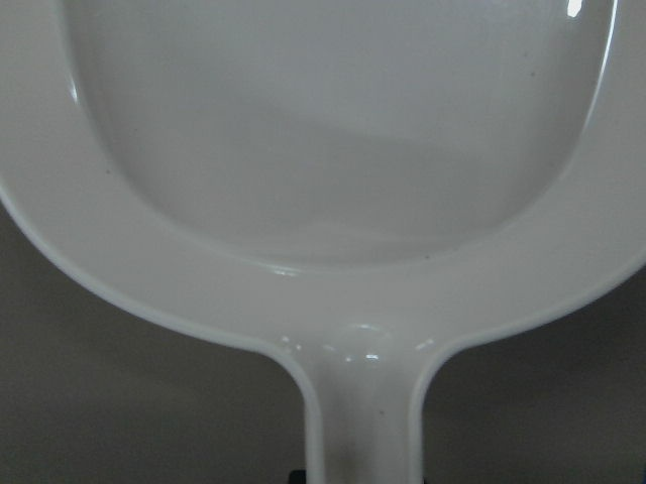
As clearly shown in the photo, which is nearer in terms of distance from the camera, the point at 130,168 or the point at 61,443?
the point at 130,168

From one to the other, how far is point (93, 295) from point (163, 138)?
0.249 ft

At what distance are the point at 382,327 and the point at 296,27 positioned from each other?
113 millimetres

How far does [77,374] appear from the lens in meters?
0.196

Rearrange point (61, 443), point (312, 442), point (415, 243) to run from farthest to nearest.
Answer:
point (61, 443) > point (415, 243) > point (312, 442)

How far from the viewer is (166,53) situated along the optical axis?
170 mm

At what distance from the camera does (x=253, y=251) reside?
0.514 feet

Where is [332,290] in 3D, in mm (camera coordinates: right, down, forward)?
(3, 14, 142)

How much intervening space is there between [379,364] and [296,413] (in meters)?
0.088

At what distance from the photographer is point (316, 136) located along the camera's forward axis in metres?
0.167

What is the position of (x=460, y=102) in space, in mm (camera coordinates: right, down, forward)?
(50, -52, 170)

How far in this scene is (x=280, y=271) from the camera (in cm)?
14.9

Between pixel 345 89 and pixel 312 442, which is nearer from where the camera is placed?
pixel 312 442

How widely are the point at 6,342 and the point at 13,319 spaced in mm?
10

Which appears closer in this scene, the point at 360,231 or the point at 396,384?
the point at 396,384

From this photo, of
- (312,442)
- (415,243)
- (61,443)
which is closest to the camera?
(312,442)

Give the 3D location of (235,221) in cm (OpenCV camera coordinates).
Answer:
(-3.0, -0.8, 16.0)

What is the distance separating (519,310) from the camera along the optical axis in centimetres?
12.5

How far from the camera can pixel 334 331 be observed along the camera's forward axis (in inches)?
5.06

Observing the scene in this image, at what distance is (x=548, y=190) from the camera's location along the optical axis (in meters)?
0.160

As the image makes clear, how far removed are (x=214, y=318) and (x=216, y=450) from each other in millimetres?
102

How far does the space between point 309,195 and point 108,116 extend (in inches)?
2.97

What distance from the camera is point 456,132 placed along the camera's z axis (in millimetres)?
168
